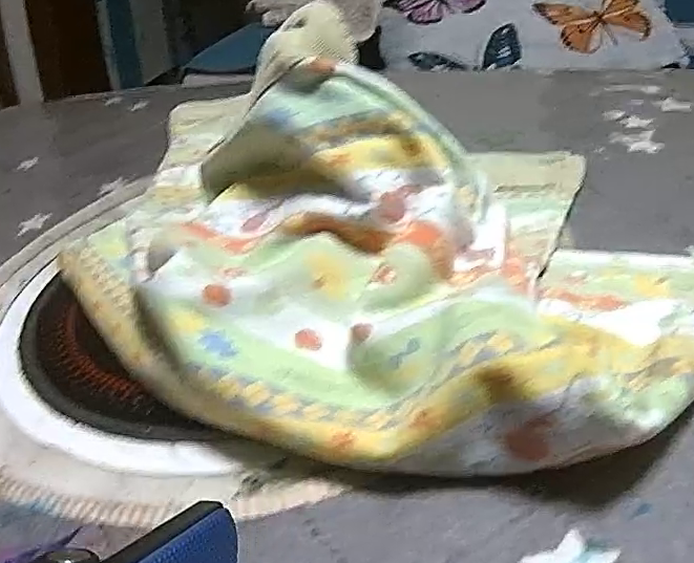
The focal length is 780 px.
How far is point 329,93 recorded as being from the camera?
0.29 m

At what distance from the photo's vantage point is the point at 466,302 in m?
0.23

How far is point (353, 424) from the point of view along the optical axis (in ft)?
0.76

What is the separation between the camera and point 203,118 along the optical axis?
0.57 meters

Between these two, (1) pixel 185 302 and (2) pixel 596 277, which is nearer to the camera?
(1) pixel 185 302

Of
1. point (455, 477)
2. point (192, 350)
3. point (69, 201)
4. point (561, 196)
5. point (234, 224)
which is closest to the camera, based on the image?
point (455, 477)

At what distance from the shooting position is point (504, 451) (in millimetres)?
211

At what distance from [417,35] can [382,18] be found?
10.8cm

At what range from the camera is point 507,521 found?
20.8cm

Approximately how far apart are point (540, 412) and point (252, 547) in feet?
0.30

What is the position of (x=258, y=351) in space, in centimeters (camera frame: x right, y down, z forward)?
(-2.9, 2.3, 25.6)

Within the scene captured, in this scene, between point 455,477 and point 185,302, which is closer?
point 455,477

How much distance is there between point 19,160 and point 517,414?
520mm

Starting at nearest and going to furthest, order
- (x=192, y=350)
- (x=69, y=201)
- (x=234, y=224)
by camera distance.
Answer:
(x=192, y=350) → (x=234, y=224) → (x=69, y=201)

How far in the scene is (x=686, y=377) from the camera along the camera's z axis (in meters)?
0.22

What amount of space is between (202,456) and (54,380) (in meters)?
0.10

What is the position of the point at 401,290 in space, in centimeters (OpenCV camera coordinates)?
(1.8, 0.3, 25.7)

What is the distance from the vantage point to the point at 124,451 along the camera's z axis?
265 mm

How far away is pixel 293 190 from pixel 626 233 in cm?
15.5

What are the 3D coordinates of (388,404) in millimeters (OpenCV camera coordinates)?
(12, 37, 236)

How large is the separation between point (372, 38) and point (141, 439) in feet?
4.81

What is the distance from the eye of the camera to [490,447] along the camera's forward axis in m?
0.21
